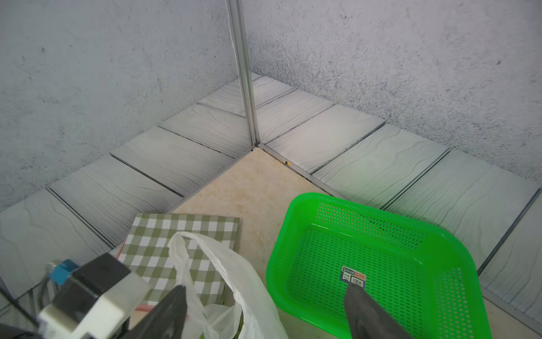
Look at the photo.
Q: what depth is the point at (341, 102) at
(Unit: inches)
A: 18.7 in
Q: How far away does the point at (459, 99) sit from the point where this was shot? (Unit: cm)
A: 33.2 cm
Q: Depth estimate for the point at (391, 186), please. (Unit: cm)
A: 47.4 cm
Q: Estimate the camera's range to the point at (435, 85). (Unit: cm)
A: 34.2 cm
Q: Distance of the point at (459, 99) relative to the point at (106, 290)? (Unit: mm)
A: 532 mm
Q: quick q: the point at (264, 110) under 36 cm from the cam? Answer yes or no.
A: No
